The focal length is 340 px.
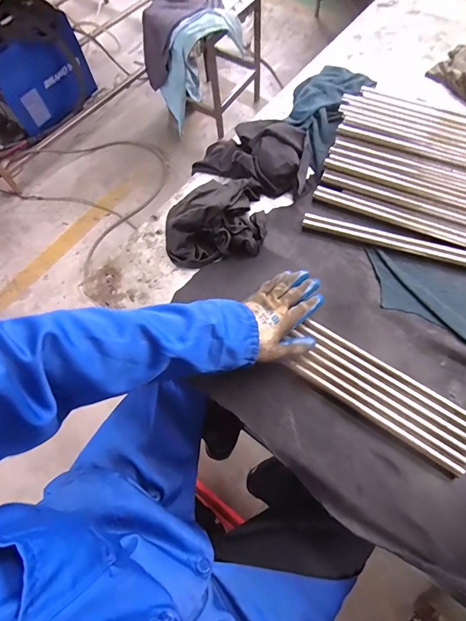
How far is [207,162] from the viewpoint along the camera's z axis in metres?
0.66

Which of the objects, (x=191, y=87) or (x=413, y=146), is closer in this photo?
(x=413, y=146)

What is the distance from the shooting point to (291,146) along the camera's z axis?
61.4 cm

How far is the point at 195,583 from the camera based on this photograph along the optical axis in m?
0.42

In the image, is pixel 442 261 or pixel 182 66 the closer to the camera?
pixel 442 261

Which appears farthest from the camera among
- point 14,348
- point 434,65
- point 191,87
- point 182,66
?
point 191,87

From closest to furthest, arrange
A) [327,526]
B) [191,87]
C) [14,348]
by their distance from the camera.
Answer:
[14,348] → [327,526] → [191,87]

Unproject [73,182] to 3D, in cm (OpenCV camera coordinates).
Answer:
(-74.0, -59.6, 155.6)

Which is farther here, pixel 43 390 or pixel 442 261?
pixel 442 261

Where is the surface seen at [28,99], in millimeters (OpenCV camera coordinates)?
(-969, -1000, 1592)

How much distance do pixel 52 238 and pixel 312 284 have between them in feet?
4.53

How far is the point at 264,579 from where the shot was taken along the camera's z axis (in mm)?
446

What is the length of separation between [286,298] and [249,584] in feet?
1.26

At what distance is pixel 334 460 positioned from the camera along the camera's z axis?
1.426 ft

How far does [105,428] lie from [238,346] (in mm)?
289

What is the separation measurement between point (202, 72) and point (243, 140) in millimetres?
1464

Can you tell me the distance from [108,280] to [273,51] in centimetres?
217.6

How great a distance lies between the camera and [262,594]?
43.8 centimetres

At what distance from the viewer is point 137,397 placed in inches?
21.31

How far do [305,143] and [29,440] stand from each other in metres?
0.64

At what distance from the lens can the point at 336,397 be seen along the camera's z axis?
18.35 inches

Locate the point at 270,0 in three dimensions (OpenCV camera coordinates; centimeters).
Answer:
(23.0, -188.1, 203.6)

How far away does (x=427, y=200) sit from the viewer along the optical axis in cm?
57.7
